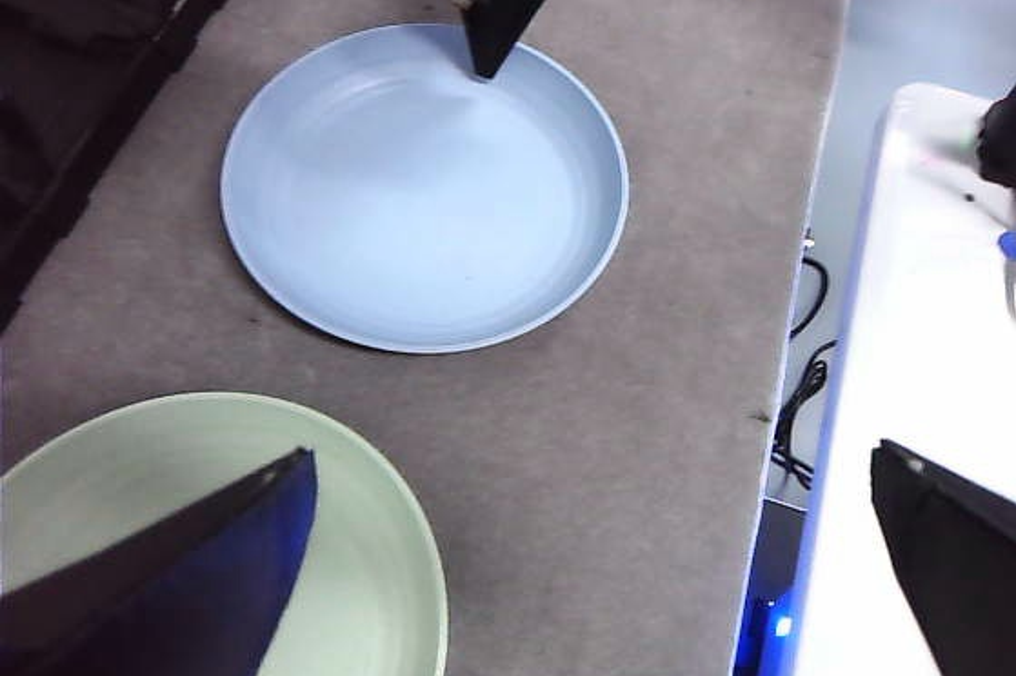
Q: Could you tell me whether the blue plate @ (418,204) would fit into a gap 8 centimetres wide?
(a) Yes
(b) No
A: (b)
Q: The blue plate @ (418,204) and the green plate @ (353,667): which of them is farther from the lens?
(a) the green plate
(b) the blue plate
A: (b)
